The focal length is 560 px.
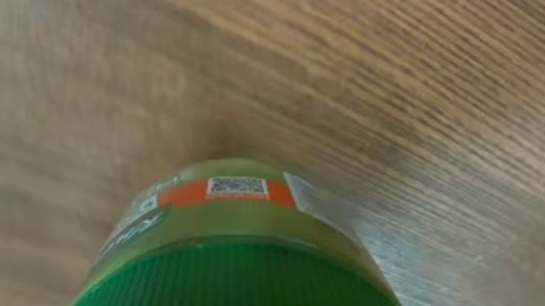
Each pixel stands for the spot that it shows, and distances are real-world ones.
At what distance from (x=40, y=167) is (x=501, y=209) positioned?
167mm

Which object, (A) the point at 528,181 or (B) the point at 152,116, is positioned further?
(A) the point at 528,181

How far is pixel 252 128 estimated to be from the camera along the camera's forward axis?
0.17 meters

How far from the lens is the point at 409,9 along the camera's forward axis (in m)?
0.19

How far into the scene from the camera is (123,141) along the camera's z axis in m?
0.16

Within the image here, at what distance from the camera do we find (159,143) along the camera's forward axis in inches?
6.47

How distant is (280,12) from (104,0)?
51 mm

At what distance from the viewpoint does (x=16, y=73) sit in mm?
148

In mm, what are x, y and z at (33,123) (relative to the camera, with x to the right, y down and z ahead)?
(-66, -8, 151)

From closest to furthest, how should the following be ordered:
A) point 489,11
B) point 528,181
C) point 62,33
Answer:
point 62,33 < point 489,11 < point 528,181

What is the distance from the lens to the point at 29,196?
15.4cm

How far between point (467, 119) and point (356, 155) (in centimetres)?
4.5

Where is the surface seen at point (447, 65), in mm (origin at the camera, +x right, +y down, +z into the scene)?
(59, -29, 195)

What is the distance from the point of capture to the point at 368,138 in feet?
0.62

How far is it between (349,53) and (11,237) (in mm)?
118

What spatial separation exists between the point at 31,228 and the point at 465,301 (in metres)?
0.16

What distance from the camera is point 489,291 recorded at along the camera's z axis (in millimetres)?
222

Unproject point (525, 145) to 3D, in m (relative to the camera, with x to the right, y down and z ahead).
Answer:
(0.095, -0.002, 0.214)

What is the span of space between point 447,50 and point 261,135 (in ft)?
0.23

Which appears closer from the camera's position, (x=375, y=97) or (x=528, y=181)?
(x=375, y=97)

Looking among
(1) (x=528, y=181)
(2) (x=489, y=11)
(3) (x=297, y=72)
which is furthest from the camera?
(1) (x=528, y=181)

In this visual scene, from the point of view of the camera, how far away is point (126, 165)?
0.532 ft

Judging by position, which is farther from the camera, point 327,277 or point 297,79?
point 297,79
